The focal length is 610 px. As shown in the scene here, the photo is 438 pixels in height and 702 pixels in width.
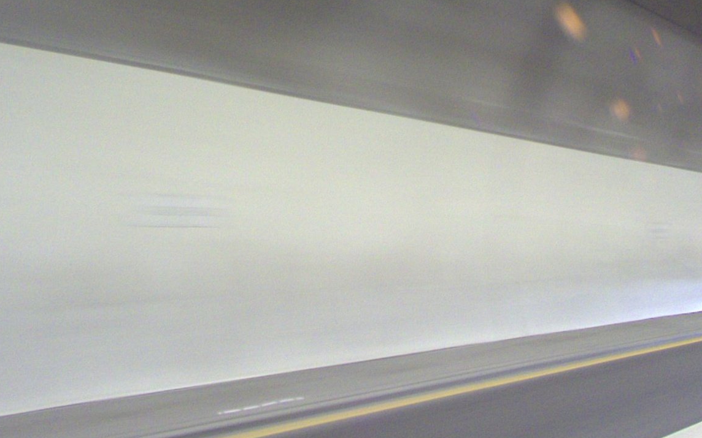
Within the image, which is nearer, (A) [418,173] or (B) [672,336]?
(A) [418,173]

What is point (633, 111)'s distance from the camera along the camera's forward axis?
34.5 ft

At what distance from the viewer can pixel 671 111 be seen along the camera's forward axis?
36.5 feet

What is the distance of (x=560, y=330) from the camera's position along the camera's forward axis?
31.7ft

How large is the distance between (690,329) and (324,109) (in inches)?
280

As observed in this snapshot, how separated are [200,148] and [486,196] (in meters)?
4.42

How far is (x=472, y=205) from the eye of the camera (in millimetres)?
8892

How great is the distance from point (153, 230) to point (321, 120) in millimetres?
2222

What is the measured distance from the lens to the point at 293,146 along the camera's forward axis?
7.03 meters

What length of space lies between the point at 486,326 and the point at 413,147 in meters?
2.78

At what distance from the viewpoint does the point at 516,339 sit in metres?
8.82

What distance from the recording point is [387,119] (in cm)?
766

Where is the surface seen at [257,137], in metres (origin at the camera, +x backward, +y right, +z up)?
(-6.75, -1.01, 0.85)

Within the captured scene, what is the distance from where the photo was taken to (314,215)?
23.9 feet

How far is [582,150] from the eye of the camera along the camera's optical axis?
10.1 m

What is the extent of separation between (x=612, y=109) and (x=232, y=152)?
6798 mm

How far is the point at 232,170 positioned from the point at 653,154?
8631 mm

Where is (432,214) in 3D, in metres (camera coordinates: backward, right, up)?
(-8.41, 1.14, 0.05)

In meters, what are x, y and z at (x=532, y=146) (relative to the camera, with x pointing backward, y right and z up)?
(-9.37, 2.85, 1.09)
